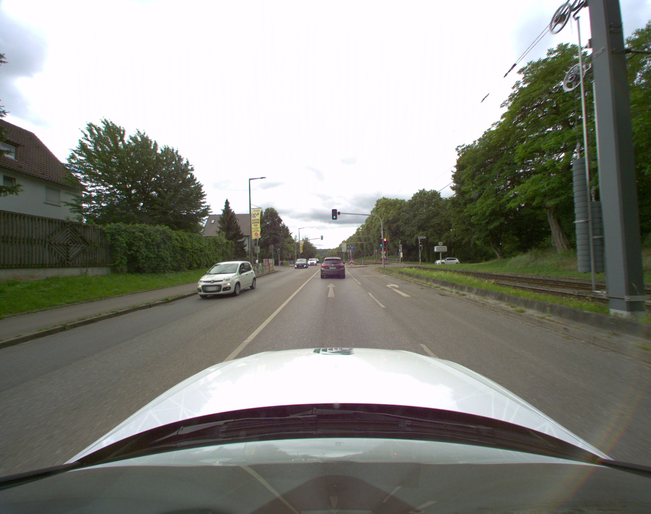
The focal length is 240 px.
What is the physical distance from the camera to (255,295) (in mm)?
10742

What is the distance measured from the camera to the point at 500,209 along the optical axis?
23707mm

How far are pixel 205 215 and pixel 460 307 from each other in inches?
821

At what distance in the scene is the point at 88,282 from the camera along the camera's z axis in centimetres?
1043

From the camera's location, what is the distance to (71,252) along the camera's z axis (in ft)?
35.8

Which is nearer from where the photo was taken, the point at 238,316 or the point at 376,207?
the point at 238,316

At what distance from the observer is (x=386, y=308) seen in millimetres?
6907

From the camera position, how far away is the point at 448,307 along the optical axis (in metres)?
7.04

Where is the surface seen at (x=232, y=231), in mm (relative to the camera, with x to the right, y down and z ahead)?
(-19615, -4889, 49157)

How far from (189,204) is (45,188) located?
36.5 ft

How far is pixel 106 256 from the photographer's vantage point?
12.6m

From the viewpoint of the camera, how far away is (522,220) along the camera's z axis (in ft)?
86.9

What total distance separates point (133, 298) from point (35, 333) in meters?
5.05

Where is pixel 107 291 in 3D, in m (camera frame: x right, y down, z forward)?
(-9.46, 1.51, 10.34)

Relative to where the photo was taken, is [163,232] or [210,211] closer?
[163,232]

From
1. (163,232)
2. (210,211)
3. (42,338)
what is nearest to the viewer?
(42,338)

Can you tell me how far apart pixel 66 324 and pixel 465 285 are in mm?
11986

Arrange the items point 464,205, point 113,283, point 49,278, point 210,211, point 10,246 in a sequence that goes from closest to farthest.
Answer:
point 10,246 < point 49,278 < point 113,283 < point 210,211 < point 464,205

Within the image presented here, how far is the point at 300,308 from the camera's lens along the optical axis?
7144 mm

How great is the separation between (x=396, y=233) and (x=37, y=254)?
50.8 meters

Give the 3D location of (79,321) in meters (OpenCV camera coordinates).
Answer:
(-6.68, 1.74, 6.50)

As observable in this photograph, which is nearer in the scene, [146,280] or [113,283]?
[113,283]

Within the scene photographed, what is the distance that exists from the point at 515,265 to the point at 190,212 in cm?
2859
